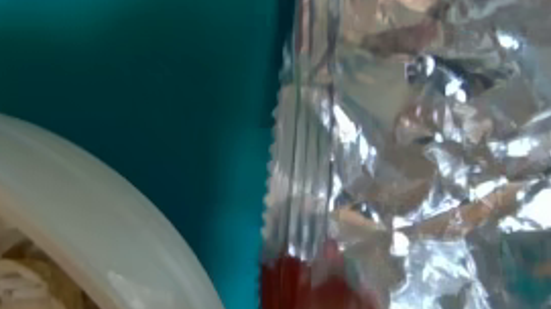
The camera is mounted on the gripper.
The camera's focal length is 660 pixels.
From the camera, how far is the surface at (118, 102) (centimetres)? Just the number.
12.5
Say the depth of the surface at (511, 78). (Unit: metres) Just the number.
0.092
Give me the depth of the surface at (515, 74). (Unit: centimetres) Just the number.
9.2
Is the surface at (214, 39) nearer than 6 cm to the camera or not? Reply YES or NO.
NO
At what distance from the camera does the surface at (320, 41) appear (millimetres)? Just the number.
100
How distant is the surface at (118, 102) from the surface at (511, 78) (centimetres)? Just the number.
6.9
